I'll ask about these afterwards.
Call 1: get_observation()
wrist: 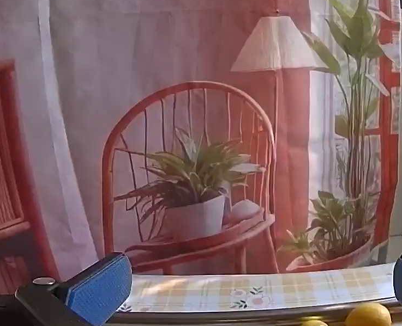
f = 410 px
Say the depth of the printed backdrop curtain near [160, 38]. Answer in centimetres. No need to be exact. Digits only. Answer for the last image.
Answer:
74
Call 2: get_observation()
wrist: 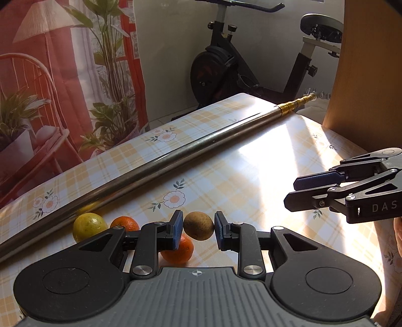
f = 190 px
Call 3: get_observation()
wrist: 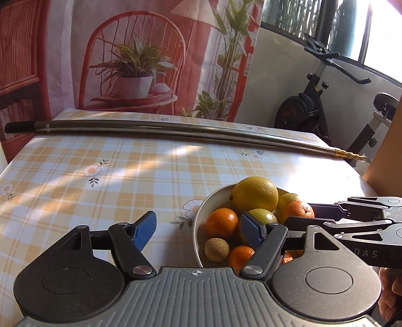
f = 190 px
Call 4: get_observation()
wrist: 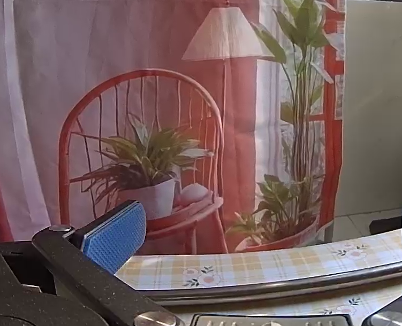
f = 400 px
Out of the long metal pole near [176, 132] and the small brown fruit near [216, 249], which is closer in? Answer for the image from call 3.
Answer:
small brown fruit
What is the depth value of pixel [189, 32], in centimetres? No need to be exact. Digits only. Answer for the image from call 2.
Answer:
115
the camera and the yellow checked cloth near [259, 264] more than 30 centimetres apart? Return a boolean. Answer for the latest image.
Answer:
true
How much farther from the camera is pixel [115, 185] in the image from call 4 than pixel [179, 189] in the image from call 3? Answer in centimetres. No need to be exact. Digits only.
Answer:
57
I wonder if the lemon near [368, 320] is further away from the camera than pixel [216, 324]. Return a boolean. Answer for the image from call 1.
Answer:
false
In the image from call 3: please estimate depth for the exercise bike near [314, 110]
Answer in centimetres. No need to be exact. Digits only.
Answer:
103
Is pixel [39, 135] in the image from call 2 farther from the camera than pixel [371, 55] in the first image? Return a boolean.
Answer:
false
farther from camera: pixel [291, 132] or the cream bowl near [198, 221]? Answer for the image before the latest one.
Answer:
pixel [291, 132]
